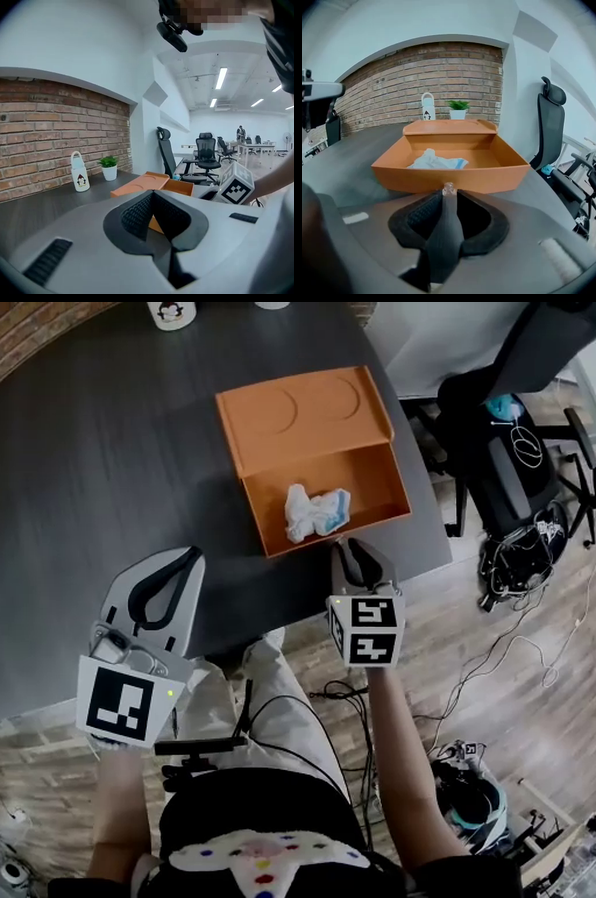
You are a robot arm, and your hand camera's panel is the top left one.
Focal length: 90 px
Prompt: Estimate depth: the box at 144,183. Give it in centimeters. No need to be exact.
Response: 37 cm.

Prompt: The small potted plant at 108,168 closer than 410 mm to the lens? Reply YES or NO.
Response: NO.

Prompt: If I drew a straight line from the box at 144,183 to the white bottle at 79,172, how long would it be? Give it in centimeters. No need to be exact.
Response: 36 cm.

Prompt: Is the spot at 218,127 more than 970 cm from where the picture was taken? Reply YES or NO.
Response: NO.

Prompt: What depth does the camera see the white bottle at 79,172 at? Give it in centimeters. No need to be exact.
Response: 40 cm.

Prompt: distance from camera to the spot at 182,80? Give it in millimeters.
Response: 2485 mm.

